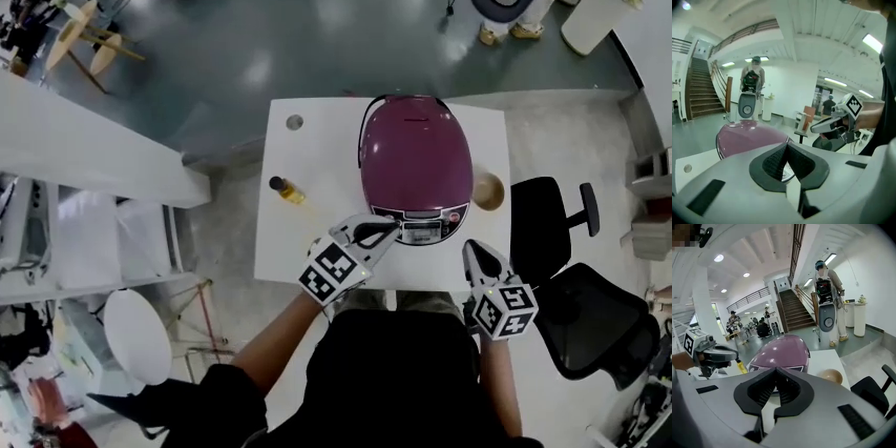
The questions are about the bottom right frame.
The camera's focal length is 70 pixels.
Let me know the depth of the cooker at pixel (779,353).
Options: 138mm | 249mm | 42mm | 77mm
249mm
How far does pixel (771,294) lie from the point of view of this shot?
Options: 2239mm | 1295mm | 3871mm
2239mm
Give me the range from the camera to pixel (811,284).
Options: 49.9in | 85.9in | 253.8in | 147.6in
147.6in
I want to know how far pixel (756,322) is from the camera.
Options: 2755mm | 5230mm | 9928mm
5230mm
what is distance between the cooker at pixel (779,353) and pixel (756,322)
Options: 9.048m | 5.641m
5.641m
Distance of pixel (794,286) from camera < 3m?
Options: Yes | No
No
